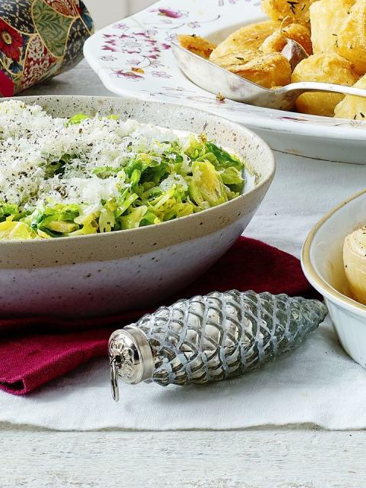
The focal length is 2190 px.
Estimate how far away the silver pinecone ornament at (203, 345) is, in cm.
100.7
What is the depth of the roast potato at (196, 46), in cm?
127.3
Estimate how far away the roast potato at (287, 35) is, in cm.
126.1
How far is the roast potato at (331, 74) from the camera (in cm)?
120.5
